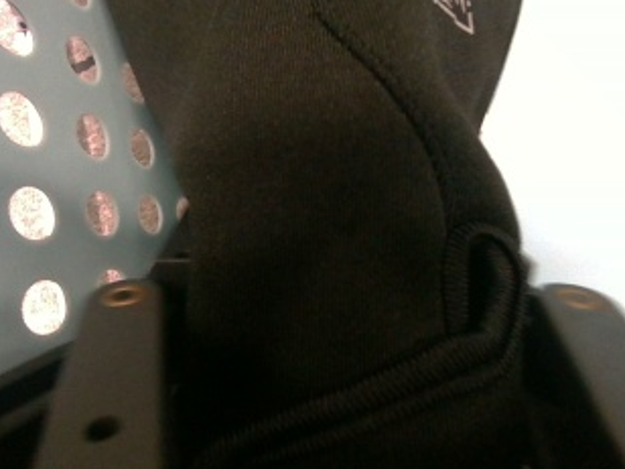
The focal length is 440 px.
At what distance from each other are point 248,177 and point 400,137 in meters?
0.025

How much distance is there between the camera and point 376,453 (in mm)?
67

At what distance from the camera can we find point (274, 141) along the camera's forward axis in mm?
71

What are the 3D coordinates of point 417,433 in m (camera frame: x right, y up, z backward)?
(0.016, -0.030, -0.067)

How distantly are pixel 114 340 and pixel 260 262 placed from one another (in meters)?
0.025

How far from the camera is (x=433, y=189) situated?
0.072 metres

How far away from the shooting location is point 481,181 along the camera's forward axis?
0.074 meters

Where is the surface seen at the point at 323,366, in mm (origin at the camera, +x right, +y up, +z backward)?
(2, -22, -73)

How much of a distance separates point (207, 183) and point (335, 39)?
0.031 metres

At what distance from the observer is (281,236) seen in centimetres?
7.2

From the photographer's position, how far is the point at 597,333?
68 mm

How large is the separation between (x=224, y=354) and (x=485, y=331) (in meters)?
0.043

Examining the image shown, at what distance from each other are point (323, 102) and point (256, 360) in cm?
4.4

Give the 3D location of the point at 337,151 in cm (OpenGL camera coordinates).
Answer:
(0.4, 1.3, -7.1)

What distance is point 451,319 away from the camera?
72mm

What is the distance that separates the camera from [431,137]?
0.072m

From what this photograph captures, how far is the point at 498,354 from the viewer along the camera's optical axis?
0.070 metres
